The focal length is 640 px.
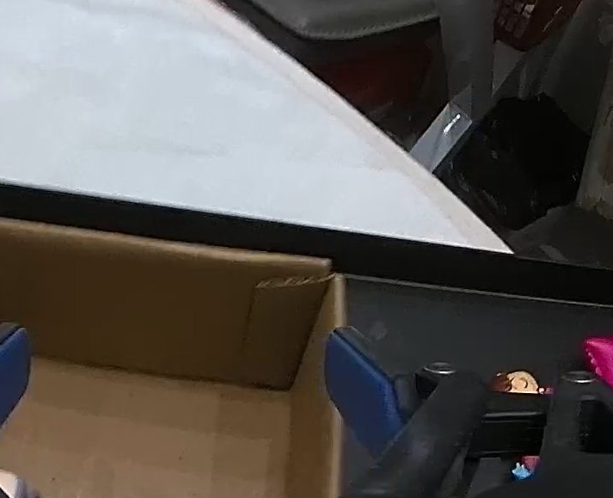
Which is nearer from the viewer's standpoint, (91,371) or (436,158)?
(91,371)

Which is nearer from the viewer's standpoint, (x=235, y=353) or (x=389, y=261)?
(x=235, y=353)

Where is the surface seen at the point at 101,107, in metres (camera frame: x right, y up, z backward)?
(-0.128, 0.089, -0.382)

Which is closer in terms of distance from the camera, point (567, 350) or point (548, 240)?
point (567, 350)

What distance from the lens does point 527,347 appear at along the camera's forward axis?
33.5 centimetres

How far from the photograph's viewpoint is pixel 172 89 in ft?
1.322

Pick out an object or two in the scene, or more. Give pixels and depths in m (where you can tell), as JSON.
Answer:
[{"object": "open cardboard box", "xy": [124, 284], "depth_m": 0.228}, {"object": "toy", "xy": [15, 488]}, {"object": "black tray", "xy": [501, 293], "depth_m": 0.351}]

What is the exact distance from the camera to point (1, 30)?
412mm

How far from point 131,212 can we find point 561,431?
25.1cm

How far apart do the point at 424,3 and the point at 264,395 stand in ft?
1.584

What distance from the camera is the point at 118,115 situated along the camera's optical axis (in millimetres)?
378

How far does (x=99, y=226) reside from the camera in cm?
30.2

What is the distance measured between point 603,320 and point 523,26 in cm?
31.6

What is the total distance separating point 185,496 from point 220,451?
0.99 inches

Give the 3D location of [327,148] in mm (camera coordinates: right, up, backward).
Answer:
(14, 62, -394)

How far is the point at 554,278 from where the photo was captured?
13.59 inches

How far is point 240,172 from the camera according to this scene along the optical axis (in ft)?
1.211

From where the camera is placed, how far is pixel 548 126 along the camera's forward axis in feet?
2.532
